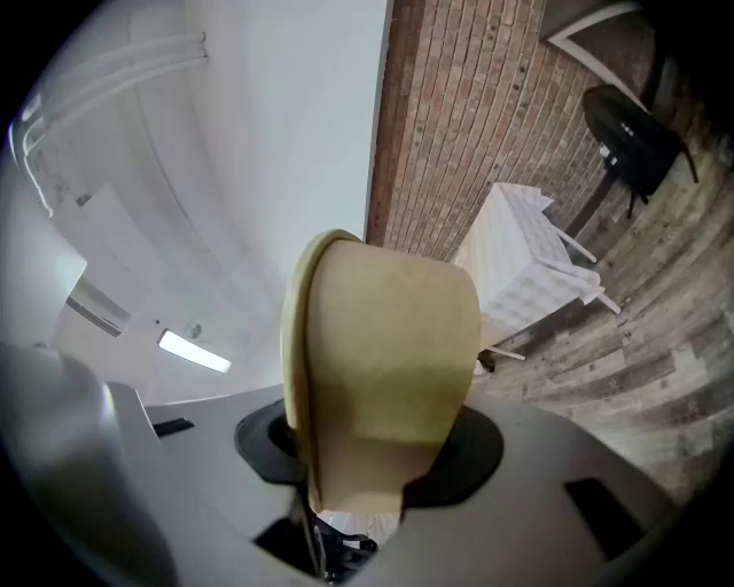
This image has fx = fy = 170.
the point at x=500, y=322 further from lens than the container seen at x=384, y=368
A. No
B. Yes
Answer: B
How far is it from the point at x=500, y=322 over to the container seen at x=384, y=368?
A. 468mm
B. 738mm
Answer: B
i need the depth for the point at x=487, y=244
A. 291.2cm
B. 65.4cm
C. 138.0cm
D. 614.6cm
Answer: B
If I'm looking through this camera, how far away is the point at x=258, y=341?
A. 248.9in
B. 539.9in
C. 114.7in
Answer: C
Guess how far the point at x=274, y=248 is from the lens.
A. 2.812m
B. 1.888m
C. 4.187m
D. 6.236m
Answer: B
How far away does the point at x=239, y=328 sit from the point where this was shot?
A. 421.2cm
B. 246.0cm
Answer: B
